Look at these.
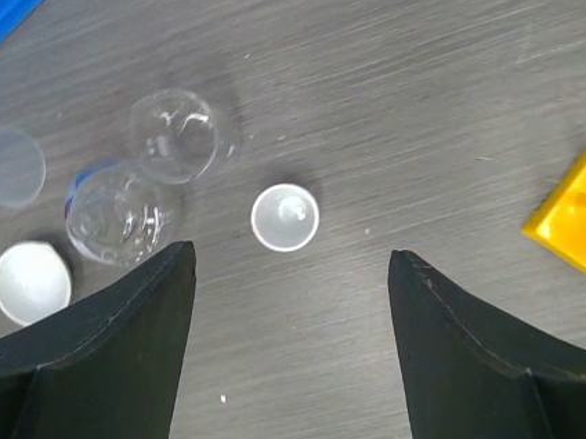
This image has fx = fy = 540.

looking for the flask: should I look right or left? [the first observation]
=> left
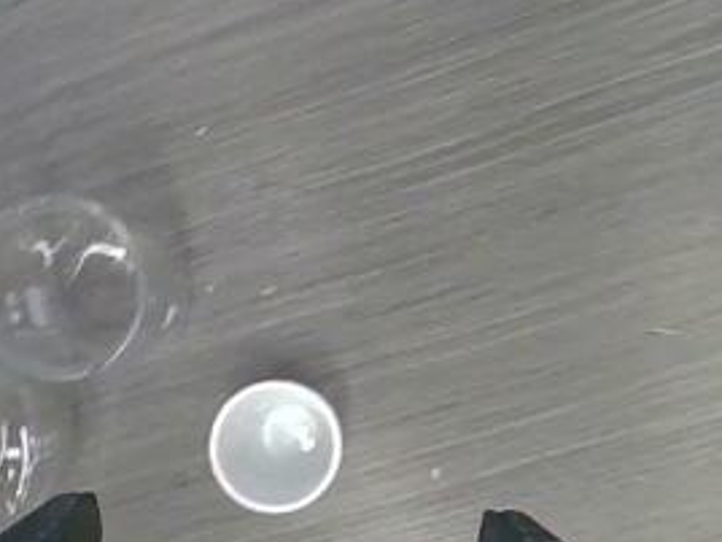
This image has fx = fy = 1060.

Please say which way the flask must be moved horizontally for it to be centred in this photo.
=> right
